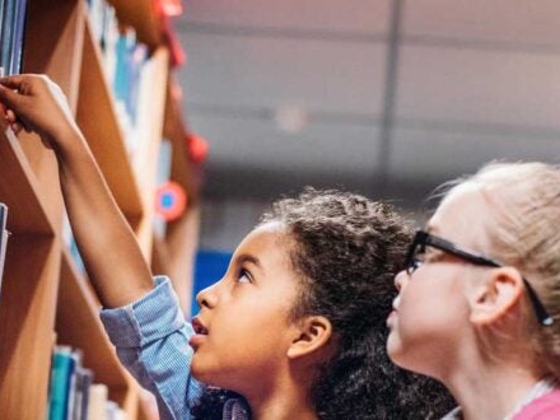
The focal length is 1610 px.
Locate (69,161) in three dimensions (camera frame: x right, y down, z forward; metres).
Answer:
(-0.28, -0.06, 2.12)

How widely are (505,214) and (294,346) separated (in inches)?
21.3

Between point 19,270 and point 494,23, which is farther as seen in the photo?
point 494,23

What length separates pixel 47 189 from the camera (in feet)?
7.69

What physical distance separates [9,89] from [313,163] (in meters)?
3.80

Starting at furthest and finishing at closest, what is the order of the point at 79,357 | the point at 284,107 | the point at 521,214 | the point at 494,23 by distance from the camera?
the point at 284,107 → the point at 494,23 → the point at 79,357 → the point at 521,214

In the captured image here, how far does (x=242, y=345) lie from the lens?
2165 millimetres

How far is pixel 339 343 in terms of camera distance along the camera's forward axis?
223cm

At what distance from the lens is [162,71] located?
3725 mm

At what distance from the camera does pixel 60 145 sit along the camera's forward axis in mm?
2099

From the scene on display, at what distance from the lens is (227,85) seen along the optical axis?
5056mm

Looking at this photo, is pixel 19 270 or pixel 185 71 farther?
pixel 185 71

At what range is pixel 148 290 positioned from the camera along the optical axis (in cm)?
228

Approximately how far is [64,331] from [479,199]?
1462 millimetres

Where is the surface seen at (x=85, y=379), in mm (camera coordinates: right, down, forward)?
(-361, 316, 2990)

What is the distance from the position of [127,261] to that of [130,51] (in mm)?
1220

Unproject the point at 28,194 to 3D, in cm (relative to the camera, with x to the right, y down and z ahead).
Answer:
(-34, -2, 218)

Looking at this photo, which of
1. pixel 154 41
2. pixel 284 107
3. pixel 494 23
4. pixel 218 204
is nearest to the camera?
pixel 154 41

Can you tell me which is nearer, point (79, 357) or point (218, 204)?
point (79, 357)

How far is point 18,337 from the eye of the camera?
234 cm

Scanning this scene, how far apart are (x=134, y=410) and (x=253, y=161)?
2.27 m

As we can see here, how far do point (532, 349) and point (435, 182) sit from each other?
13.9 feet

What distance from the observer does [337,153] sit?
18.6ft
